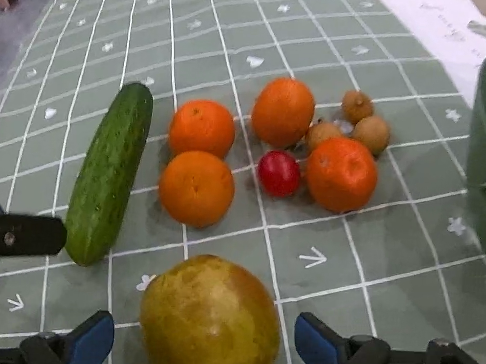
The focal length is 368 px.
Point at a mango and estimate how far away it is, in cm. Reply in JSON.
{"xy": [211, 329], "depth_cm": 13.8}
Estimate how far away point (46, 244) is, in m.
0.15
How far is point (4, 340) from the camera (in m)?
0.21
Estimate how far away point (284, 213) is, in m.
0.22
